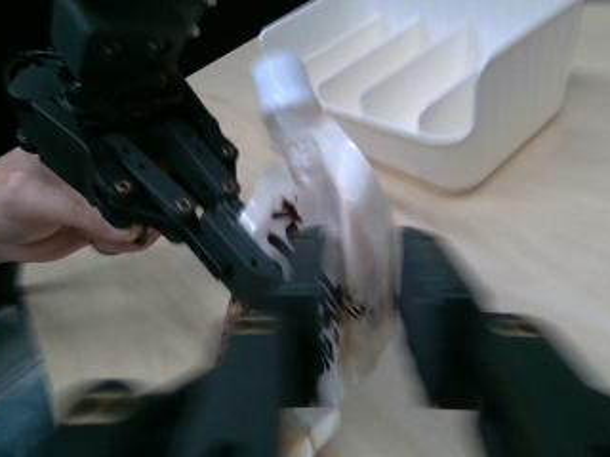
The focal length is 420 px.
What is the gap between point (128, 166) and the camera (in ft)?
0.538

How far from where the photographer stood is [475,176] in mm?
266

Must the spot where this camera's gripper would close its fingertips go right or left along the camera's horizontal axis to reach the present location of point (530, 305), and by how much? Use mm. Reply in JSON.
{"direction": "right", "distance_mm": 102}

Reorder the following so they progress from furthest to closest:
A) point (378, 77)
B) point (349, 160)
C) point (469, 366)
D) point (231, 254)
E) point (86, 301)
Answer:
point (378, 77) → point (86, 301) → point (231, 254) → point (349, 160) → point (469, 366)

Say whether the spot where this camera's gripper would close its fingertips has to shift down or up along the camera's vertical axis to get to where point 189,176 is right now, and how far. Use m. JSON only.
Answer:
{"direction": "up", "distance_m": 0.030}

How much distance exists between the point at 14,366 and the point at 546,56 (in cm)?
151.3

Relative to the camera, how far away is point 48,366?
28.6cm

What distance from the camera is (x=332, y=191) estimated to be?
10.0 centimetres

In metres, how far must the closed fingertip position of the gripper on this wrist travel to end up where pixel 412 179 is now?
0.209

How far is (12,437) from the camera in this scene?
1.173ft

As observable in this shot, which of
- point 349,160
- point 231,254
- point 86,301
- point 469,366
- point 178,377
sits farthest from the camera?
point 86,301

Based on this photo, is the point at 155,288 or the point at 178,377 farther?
the point at 155,288

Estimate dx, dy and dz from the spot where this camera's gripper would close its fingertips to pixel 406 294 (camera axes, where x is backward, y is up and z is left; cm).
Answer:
(2.9, -0.7, -0.8)

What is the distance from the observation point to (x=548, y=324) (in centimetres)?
19.7

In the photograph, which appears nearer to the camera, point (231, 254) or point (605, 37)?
point (231, 254)

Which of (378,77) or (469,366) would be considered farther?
(378,77)

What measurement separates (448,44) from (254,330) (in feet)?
1.069

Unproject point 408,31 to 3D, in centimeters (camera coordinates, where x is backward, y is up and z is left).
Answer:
(-35.5, 17.2, -9.1)

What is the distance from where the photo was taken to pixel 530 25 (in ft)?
0.739

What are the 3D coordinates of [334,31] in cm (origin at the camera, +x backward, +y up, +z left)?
(-40.7, 19.5, -3.0)

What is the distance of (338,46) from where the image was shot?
1.258 feet

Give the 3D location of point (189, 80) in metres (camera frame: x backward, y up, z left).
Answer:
(-0.634, 0.224, 0.174)

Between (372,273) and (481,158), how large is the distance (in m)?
0.202

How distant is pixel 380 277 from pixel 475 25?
1.042 ft

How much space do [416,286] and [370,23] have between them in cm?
38.2

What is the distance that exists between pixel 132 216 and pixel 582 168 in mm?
268

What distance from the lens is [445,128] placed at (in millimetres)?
272
